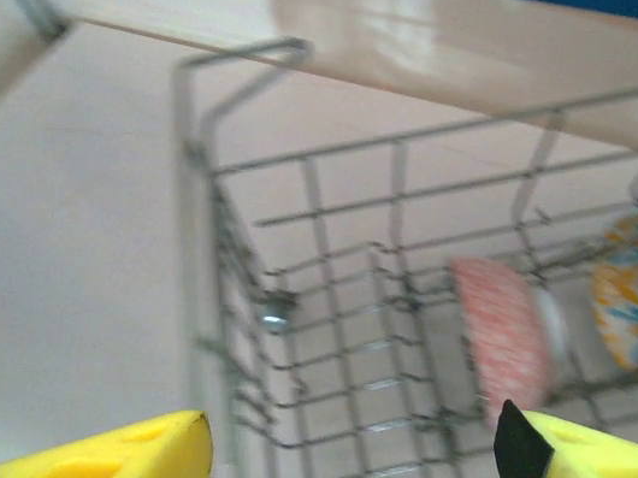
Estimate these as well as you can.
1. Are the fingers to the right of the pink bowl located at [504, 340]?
no
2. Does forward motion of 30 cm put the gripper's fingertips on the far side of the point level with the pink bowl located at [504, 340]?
yes
